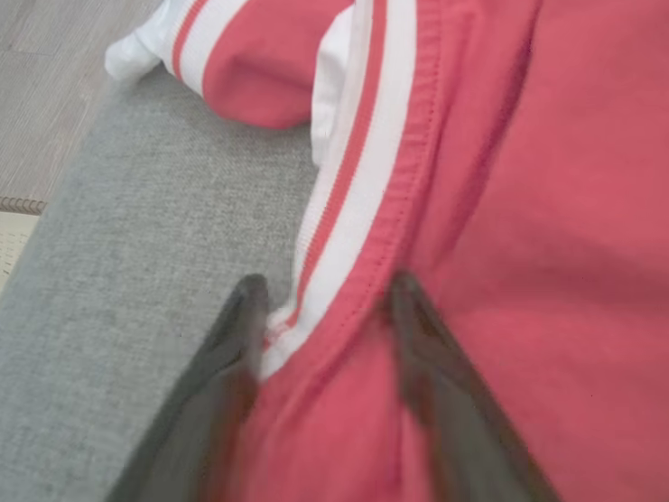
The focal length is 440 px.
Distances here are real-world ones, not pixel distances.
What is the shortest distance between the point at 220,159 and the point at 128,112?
3.8 cm

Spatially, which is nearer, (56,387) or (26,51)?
(56,387)

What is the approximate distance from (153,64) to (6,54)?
0.70m

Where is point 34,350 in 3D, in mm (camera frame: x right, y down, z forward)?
(-77, 26, 110)

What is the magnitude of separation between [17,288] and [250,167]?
7.4 centimetres

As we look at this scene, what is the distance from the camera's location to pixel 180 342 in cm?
10.6

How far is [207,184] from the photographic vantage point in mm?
121

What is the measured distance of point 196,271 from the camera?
0.11 metres

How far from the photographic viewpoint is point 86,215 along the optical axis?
0.12 metres

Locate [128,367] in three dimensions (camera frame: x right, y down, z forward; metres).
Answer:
(-0.050, 0.028, 0.105)

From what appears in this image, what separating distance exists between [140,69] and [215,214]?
5.8 centimetres

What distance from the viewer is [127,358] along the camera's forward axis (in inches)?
4.15

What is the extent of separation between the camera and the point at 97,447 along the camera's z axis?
99mm

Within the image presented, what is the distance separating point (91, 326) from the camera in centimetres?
11.0

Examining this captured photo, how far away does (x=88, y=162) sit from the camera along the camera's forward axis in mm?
132

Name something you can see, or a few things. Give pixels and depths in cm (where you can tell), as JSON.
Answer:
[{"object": "garment", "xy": [606, 200]}, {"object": "grey sofa", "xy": [136, 200], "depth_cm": 12.1}]

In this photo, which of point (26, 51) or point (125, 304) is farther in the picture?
point (26, 51)

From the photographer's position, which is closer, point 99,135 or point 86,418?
point 86,418
